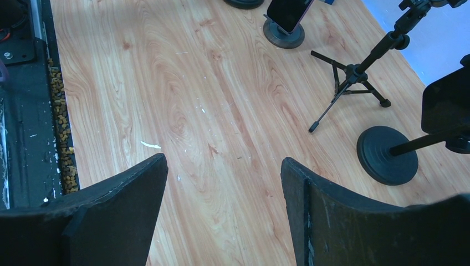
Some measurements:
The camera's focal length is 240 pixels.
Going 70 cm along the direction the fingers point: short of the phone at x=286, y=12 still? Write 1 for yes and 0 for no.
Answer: 0
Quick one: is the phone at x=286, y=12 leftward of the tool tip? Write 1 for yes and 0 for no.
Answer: 0
